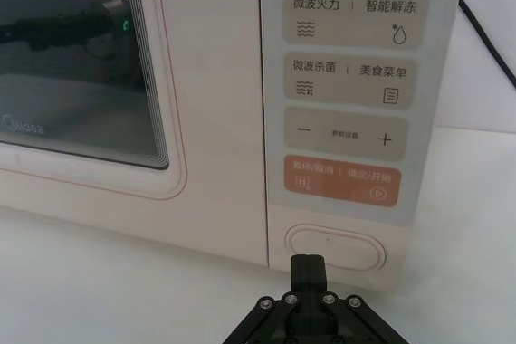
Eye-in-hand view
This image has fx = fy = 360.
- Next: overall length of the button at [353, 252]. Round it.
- roughly 6 centimeters
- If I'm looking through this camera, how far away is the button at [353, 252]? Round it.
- roughly 20 centimeters
